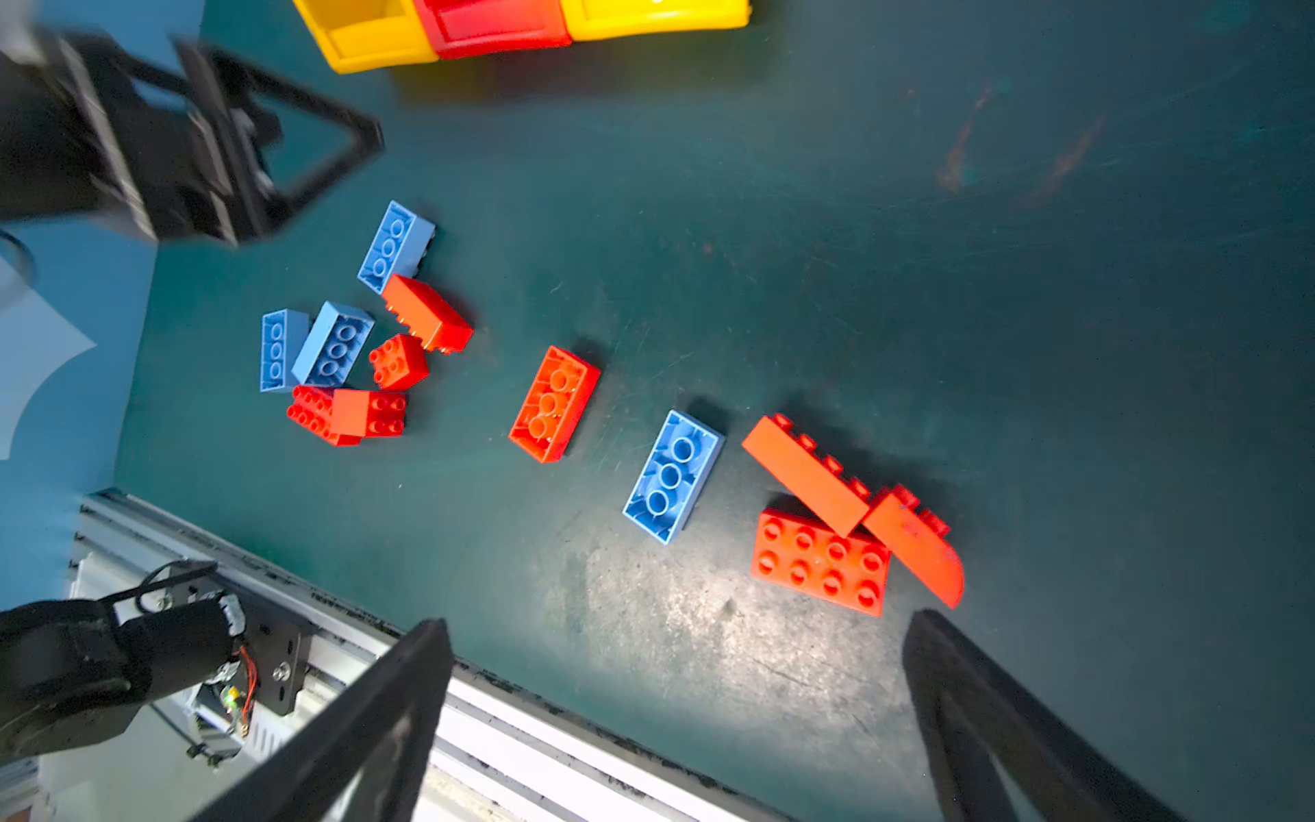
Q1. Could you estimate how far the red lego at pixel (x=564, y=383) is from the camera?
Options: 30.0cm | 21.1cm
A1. 30.0cm

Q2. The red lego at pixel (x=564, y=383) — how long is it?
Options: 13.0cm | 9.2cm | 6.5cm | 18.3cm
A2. 6.5cm

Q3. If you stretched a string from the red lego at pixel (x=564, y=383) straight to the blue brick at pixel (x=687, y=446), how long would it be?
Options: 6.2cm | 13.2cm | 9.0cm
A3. 9.0cm

